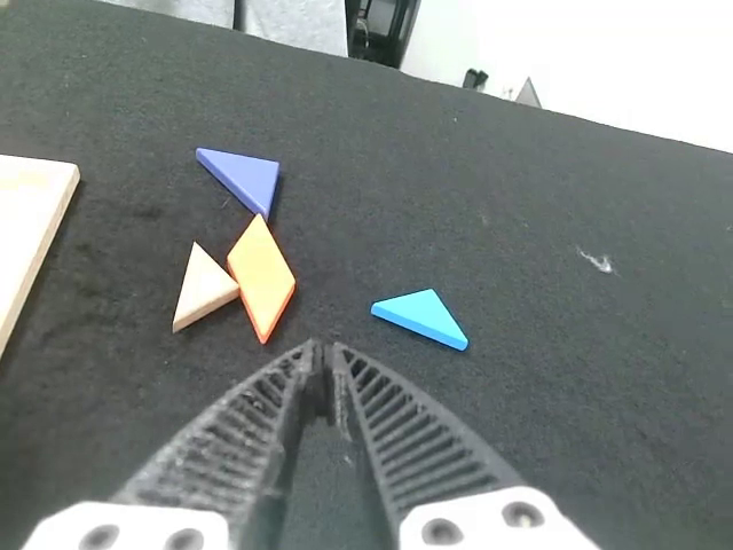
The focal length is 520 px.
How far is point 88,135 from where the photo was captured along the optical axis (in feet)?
0.98

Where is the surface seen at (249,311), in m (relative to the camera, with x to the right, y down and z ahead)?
(-0.051, 0.020, 0.237)

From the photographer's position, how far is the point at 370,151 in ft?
1.16

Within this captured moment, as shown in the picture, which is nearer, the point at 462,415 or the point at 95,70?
the point at 462,415

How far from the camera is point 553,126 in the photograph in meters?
0.43

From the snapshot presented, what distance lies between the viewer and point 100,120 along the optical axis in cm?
30.8

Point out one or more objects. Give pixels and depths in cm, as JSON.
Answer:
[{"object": "orange parallelogram", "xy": [262, 277], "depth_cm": 24.8}, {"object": "tan triangle", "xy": [204, 289], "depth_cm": 23.5}, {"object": "purple triangle", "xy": [243, 174], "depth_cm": 29.5}, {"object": "blue triangle", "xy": [420, 319], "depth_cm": 24.9}]

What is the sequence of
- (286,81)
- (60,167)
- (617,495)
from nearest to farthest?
(617,495) < (60,167) < (286,81)

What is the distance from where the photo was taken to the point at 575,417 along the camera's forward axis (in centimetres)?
24.4

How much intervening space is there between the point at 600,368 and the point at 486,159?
0.17 meters

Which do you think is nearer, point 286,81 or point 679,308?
point 679,308

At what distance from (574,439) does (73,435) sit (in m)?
0.21

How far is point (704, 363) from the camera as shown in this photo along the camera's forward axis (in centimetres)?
29.1

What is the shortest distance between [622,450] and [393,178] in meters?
0.20

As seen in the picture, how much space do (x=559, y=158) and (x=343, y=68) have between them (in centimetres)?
18.5

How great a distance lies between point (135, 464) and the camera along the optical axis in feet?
0.61

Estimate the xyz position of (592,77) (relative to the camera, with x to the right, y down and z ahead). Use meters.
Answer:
(0.399, -0.326, 0.897)

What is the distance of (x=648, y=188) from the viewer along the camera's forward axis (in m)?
0.41
